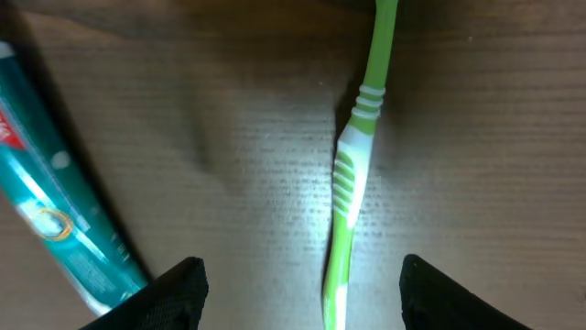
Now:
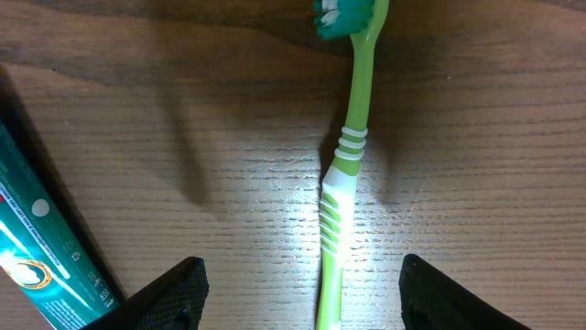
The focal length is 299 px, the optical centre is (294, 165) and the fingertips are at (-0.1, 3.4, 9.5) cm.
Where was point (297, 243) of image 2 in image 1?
[309, 205]
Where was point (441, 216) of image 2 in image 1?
[453, 182]
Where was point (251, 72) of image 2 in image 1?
[270, 28]
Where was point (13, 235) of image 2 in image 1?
[36, 183]
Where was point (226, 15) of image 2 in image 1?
out of view
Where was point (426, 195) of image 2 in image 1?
[438, 160]
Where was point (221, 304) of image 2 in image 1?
[232, 266]
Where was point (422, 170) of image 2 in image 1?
[437, 134]
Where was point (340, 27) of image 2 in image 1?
out of view
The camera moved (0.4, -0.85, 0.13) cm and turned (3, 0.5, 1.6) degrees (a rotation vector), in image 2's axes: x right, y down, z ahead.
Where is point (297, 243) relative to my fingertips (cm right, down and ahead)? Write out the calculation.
Match in image 1: (309, 205)
Lens distortion: small
Without the rotation = (309, 205) rotated by (-3, -0.5, -1.6) degrees = (308, 221)
Disparity in y = 221 − 243 = -22 px
Pixels from centre = 221 − 165 = 56 px
Depth = (focal length × move down − pixels from centre × move ahead) / disparity = (299 × (-0.85) − 56 × 0.13) / (-22) = (-254.15 − 7.28) / (-22) = -261.43 / (-22) = 11.9 cm
Right of the camera = (x − centre x) × depth / focal length = (297 − 294) × 11.9 / 299 = 0.1 cm
Down from the camera = (y − centre y) × depth / focal length = (243 − 165) × 11.9 / 299 = 3.1 cm
Offset = (right, down, depth) − fingertips = (0.1, 3.1, 11.9) − (-0.1, 3.4, 9.5) = (0.2, -0.3, 2.4) cm
Is that point where the fingertips would close? no
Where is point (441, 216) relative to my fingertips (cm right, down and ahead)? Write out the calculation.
Match in image 1: (453, 182)
Lens distortion: small
Without the rotation = (453, 182) rotated by (-3, -0.5, -1.6) degrees = (451, 193)
Disparity in y = 193 − 216 = -23 px
Pixels from centre = 193 − 165 = 28 px
Depth = (focal length × move down − pixels from centre × move ahead) / disparity = (299 × (-0.85) − 28 × 0.13) / (-23) = (-254.15 − 3.64) / (-23) = -257.79 / (-23) = 11.2 cm
Right of the camera = (x − centre x) × depth / focal length = (441 − 294) × 11.2 / 299 = 5.5 cm
Down from the camera = (y − centre y) × depth / focal length = (216 − 165) × 11.2 / 299 = 1.9 cm
Offset = (right, down, depth) − fingertips = (5.5, 1.9, 11.2) − (-0.1, 3.4, 9.5) = (5.6, -1.5, 1.7) cm
Is that point where the fingertips would close? no
